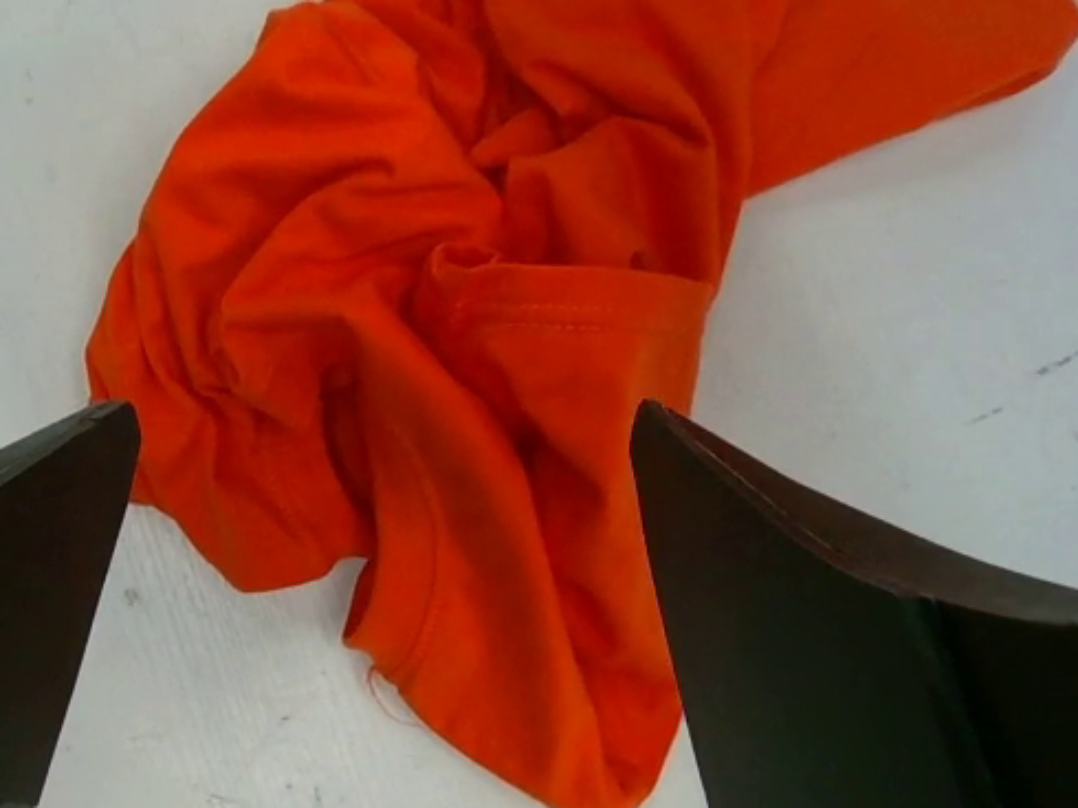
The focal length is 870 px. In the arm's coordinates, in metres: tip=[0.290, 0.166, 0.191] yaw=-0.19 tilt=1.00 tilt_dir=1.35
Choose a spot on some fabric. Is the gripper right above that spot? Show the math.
Fabric: at (421, 263)
Spot straight below the gripper: (379, 427)
Gap right in the picture ≈ 0.013 m
Gap up in the picture ≈ 0.053 m
Picture right, in the arm's axes = (cos(yaw), sin(yaw)) = (cos(-0.19), sin(-0.19)) = (0.982, -0.189)
Picture up, in the arm's axes = (-sin(yaw), cos(yaw)) = (0.189, 0.982)
Move = gap right × picture right + gap up × picture up = 0.013 × (0.982, -0.189) + 0.053 × (0.189, 0.982) = (0.023, 0.050) m
Target = tip + move = (0.290, 0.166) + (0.023, 0.050) = (0.313, 0.216) m
Length of the move = √(0.023² + 0.050²) = 0.055 m
Lined up (within 0.02 m)? 0.055 ≥ 0.02, so no
